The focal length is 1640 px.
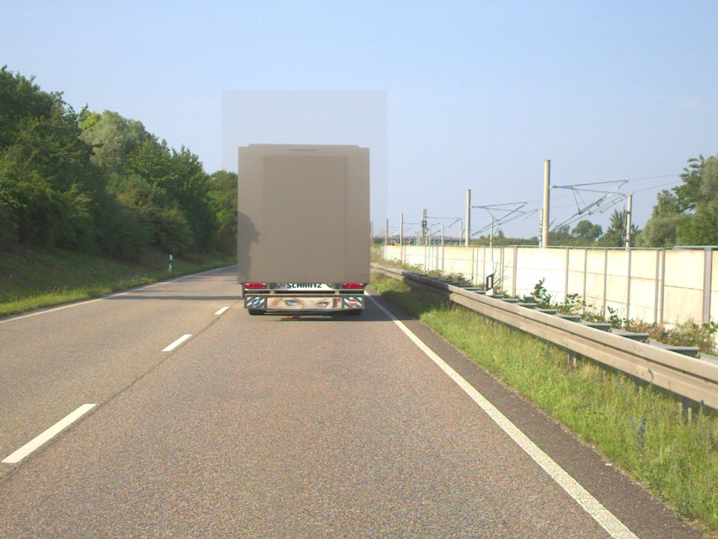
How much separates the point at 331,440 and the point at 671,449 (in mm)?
2831

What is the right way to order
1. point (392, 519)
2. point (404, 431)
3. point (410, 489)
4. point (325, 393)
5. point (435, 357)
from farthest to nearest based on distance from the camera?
point (435, 357) → point (325, 393) → point (404, 431) → point (410, 489) → point (392, 519)

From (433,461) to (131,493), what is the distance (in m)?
2.45

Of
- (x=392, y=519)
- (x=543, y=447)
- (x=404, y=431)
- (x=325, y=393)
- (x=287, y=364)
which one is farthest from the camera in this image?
(x=287, y=364)

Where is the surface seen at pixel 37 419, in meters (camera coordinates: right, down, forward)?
(-2.72, 1.26, 13.79)

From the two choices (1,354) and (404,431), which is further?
(1,354)

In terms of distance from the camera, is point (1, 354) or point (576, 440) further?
point (1, 354)

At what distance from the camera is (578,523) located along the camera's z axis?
29.3ft

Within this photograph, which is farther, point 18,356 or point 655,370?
point 18,356

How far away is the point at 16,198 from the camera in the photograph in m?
60.9

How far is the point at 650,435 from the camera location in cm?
1200

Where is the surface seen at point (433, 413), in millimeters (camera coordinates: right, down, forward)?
(663, 1268, 14564)

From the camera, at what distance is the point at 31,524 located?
882 centimetres

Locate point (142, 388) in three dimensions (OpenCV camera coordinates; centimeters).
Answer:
(-221, 121, 1671)

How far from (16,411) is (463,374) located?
620 cm

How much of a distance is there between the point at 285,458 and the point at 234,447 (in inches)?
26.2

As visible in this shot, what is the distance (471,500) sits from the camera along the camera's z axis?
385 inches

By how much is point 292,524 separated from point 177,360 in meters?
12.0

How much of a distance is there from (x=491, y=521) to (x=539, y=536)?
52cm

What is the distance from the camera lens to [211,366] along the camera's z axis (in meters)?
19.8

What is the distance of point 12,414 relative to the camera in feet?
46.6

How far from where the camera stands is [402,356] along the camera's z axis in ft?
71.2

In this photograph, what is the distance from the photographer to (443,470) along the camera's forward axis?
11.0 meters
